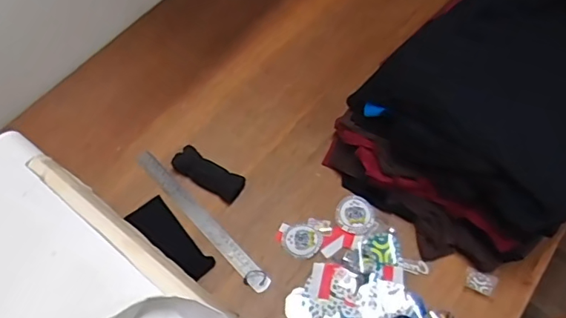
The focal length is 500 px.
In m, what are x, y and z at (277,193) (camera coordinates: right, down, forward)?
(-0.009, 0.058, 0.858)

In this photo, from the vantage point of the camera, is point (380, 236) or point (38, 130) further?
point (38, 130)

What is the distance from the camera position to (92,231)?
2.095 ft

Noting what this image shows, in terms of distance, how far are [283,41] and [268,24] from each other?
0.047 m

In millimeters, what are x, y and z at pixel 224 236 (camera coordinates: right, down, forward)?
(-95, 126, 818)

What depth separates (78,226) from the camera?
0.641m

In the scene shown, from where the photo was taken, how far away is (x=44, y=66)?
953 millimetres

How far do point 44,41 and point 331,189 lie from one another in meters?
0.591

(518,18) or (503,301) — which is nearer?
(503,301)

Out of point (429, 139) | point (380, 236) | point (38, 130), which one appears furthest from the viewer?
point (38, 130)

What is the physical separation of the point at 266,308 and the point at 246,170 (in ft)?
0.768

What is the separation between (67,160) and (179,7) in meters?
0.376

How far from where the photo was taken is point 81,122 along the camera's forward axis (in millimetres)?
912

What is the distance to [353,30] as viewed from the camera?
3.432 ft

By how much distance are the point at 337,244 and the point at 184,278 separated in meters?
0.282

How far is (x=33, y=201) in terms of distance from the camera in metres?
0.658

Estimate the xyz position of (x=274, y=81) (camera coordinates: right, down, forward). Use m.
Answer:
(-0.017, -0.149, 0.966)

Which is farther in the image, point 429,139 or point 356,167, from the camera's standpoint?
point 356,167

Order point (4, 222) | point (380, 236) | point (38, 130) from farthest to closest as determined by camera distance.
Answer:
point (38, 130)
point (380, 236)
point (4, 222)

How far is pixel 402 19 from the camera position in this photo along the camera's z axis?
3.580 ft

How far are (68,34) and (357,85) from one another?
1.822 feet

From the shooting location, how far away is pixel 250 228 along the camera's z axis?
0.830 m

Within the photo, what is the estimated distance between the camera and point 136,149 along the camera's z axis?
902 mm
